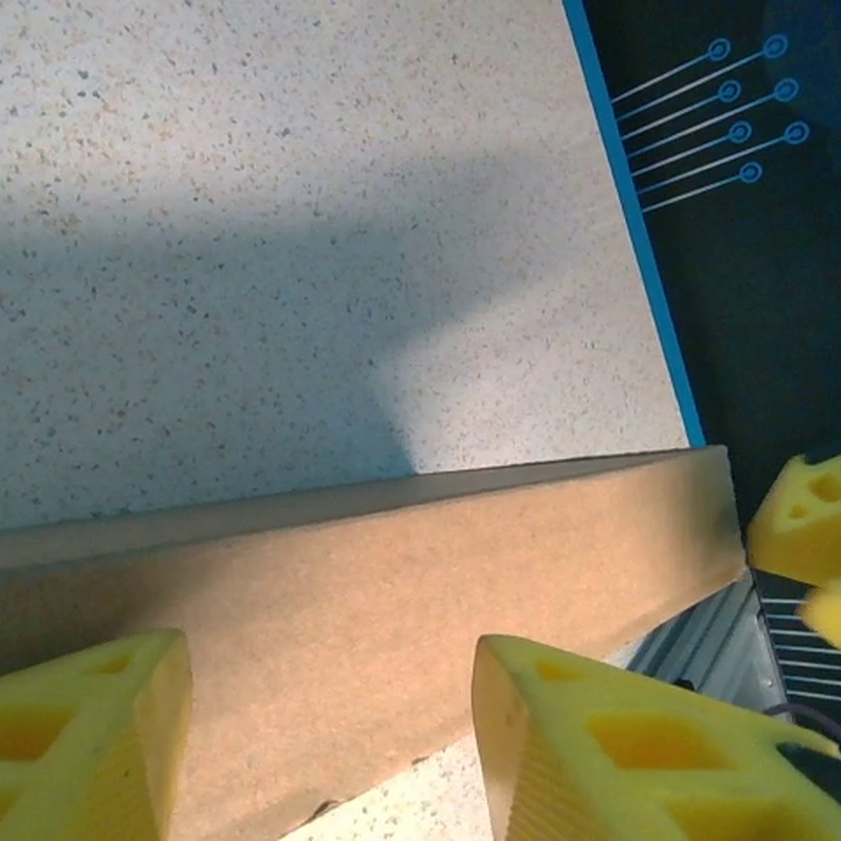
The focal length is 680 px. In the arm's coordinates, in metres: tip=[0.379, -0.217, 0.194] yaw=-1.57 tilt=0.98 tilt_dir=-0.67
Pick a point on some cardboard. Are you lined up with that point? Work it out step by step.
Cardboard: at (333, 608)
Going straight down, the gripper lands at: (236, 656)
Offset right in the image: about 0.020 m
Offset up in the image: about 0.007 m
Image right, in the arm's axes = (cos(yaw), sin(yaw)) = (cos(-1.57), sin(-1.57)) = (0.001, -1.000)
Image up, in the arm's axes = (-sin(yaw), cos(yaw)) = (1.000, 0.001)
Move = offset right * image right + offset up * image up = 0.020 * (0.001, -1.000) + 0.007 * (1.000, 0.001) = (0.007, -0.020) m
New position = tip + move = (0.379, -0.217) + (0.007, -0.020) = (0.386, -0.237) m
Distance to move = sqrt(0.007^2 + (-0.020)^2) = 0.021 m
Lined up (within 0.02 m)? 0.021 >= 0.02, so no
